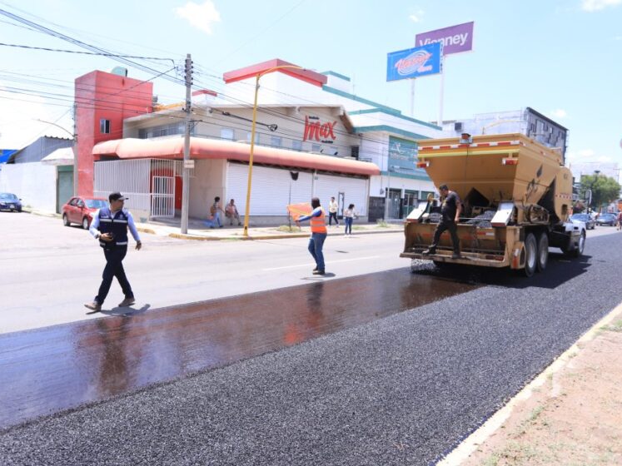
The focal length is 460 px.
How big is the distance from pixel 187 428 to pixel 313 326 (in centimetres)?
292

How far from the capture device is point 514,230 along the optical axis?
32.1 feet

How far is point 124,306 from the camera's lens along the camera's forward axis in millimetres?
6797

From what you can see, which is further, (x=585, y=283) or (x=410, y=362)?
(x=585, y=283)

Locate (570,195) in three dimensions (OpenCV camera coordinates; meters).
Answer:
(8.01, -1.17, 14.30)

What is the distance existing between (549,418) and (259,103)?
28.0 meters

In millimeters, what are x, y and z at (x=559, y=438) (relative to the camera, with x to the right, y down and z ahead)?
(1752, 1452, 3262)

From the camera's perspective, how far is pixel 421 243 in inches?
428

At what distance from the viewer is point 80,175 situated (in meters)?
32.3

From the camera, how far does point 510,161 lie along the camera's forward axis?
9.87m

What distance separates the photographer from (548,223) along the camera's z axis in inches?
493

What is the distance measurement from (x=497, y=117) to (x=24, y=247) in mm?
59072

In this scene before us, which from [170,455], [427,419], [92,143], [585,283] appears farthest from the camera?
[92,143]

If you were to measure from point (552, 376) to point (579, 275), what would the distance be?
7999 millimetres

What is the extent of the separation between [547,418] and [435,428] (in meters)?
0.89

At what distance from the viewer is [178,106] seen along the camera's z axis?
92.2 feet

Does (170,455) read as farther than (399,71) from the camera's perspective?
No

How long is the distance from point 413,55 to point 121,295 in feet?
145

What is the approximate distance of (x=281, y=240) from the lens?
2024cm

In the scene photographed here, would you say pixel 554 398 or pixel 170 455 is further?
pixel 554 398

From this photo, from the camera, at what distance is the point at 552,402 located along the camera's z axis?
12.7ft

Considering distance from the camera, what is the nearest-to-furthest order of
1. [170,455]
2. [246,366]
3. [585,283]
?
[170,455], [246,366], [585,283]

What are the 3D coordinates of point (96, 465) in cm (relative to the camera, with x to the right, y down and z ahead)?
(-133, 144, 281)
